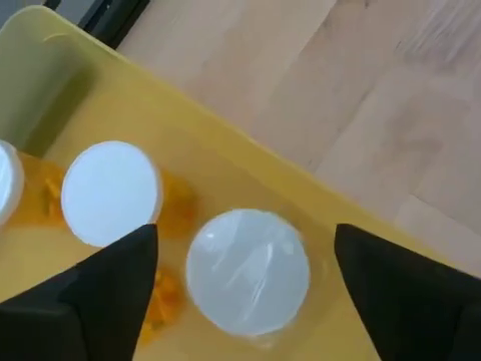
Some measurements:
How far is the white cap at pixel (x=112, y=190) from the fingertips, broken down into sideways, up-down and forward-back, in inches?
left 2.1 inches, up 0.3 inches, forward 1.1 inches
